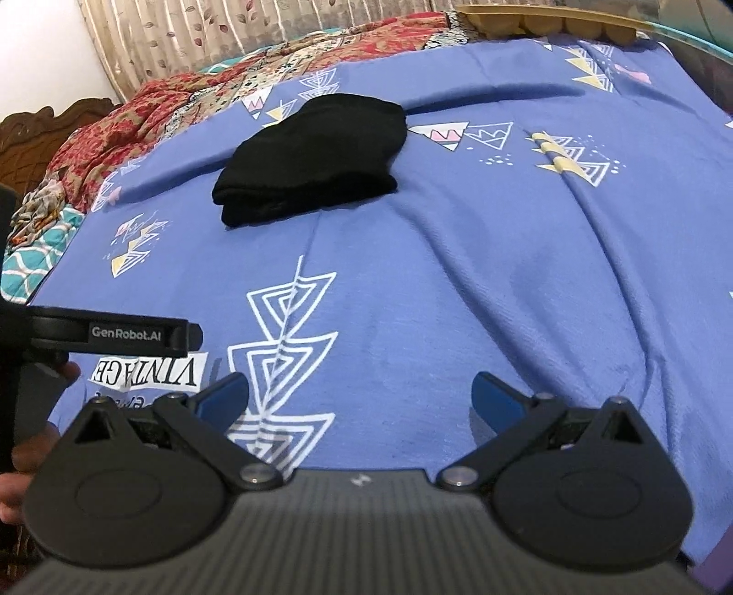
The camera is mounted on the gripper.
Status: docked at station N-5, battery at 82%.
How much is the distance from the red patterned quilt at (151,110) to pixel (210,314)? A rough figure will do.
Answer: 36 in.
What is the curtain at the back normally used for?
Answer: It is used to cover a window and block light.
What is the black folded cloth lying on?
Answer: On the blue sheet
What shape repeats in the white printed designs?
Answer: Triangles
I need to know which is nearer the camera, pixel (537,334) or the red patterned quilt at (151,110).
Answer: Pixel (537,334).
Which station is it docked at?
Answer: Station N-5
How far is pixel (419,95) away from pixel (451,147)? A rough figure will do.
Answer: 7 in.
